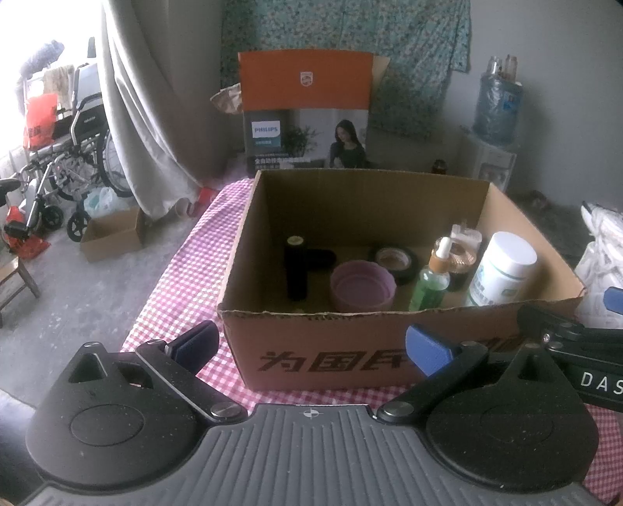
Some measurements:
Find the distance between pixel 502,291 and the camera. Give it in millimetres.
around 224mm

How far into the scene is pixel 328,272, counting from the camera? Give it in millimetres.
around 344mm

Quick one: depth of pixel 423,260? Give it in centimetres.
around 36cm

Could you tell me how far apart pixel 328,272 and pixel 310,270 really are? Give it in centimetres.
around 2cm

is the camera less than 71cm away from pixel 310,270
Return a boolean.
true

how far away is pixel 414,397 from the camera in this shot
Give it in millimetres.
around 66mm

